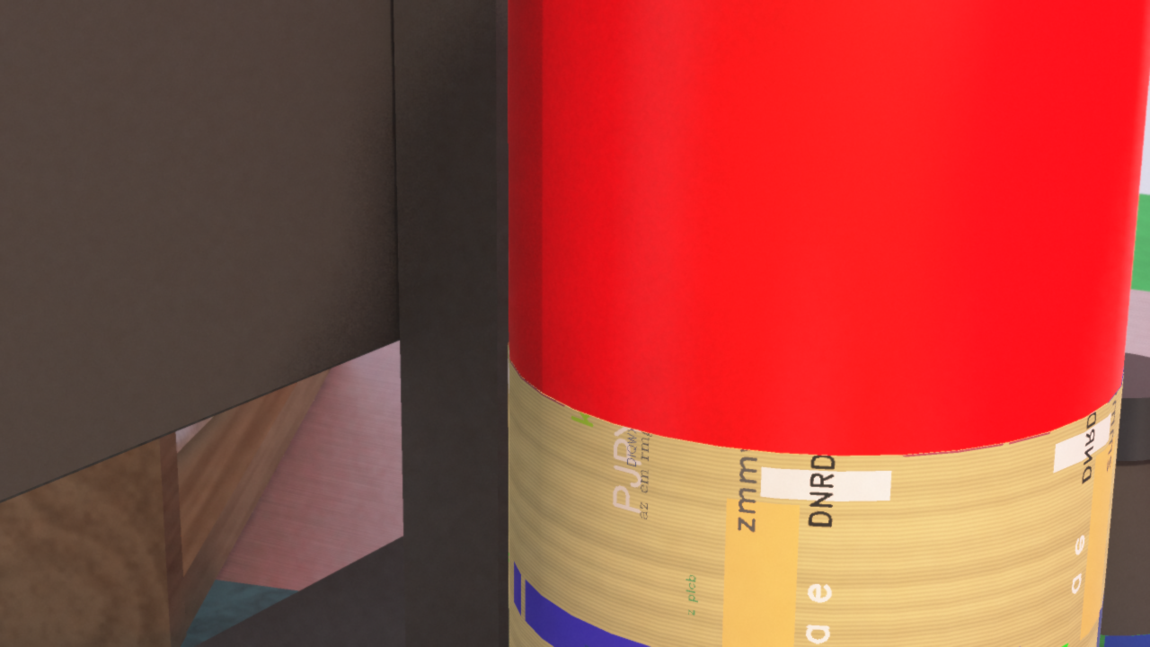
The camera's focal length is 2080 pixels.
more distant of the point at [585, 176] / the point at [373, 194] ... the point at [373, 194]
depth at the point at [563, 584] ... 29 centimeters
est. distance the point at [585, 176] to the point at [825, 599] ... 6 centimeters
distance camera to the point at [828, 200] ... 25 centimeters
